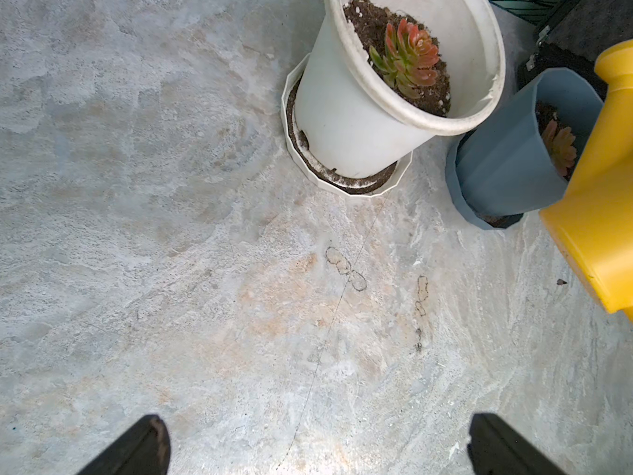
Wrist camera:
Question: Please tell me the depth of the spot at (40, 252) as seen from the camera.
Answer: 247 mm, roughly.

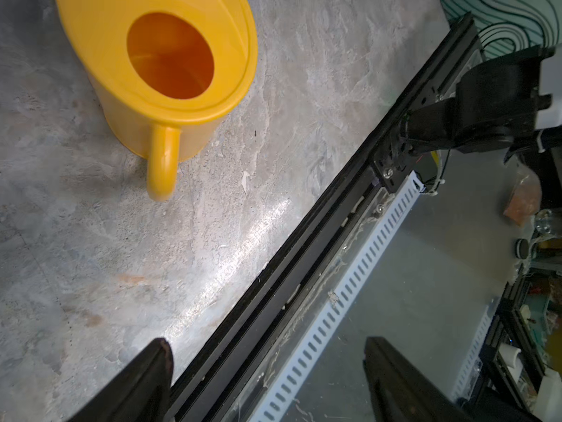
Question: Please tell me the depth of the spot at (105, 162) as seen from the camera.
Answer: 200 mm, roughly.

